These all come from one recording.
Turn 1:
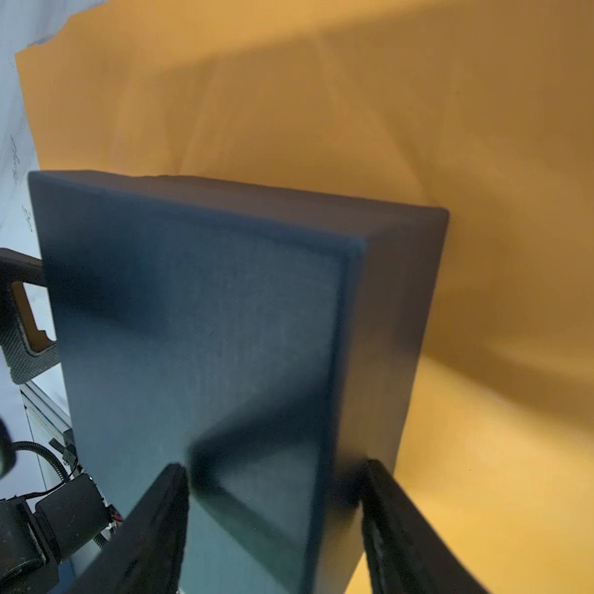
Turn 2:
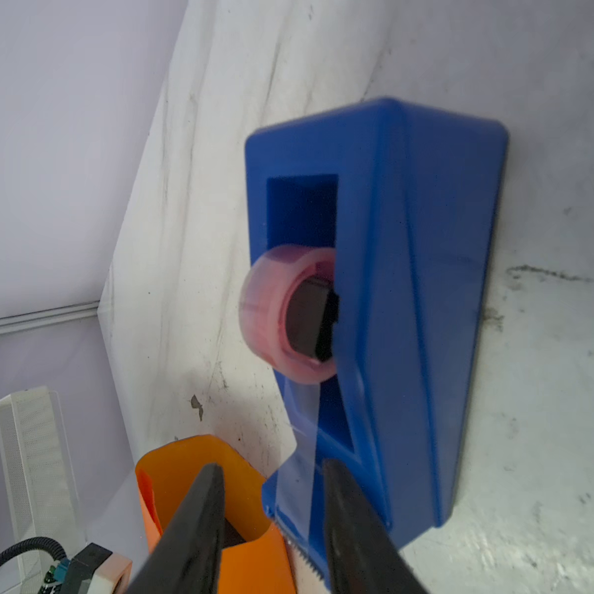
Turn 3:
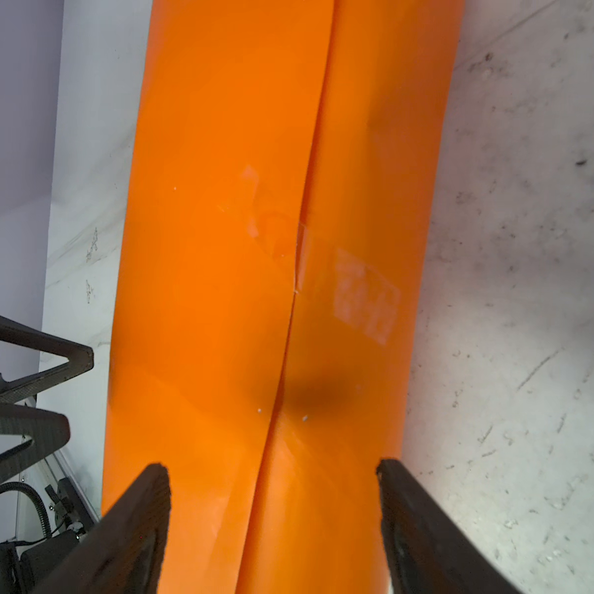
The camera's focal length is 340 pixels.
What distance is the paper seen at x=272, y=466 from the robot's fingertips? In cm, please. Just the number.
2.6
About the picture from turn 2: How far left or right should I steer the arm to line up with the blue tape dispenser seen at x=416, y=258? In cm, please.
right: 4.0
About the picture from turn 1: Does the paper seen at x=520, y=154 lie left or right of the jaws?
right
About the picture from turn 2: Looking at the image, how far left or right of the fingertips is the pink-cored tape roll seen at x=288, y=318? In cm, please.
right: 0.7
